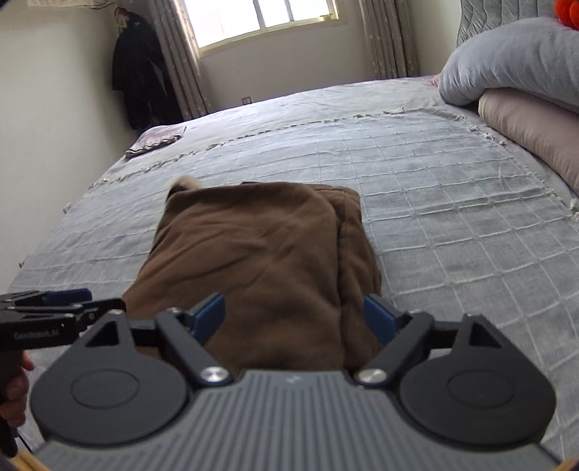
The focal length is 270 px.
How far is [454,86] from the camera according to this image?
67.0cm

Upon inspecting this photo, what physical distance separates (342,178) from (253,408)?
47.9 cm

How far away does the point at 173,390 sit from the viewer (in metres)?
0.05

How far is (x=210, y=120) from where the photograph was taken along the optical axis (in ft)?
4.05

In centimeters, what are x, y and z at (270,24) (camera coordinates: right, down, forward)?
(-19.9, -188.8, 187.7)

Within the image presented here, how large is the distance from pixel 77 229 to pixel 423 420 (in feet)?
2.90

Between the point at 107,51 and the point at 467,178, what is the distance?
2.67 meters

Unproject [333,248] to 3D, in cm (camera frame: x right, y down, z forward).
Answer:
(3.5, 1.2, 23.0)

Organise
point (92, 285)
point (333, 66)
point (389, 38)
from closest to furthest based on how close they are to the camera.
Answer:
point (92, 285) → point (389, 38) → point (333, 66)

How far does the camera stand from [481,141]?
1.658 ft

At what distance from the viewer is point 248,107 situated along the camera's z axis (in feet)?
4.21

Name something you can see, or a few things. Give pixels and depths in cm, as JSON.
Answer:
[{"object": "dark coat", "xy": [139, 69], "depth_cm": 164.9}]

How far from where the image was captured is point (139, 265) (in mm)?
412

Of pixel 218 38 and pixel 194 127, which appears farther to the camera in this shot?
pixel 218 38

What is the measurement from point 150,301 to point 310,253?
5.50 inches

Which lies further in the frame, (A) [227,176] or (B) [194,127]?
(B) [194,127]

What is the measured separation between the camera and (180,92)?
197.8 cm

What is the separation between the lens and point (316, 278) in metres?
0.20
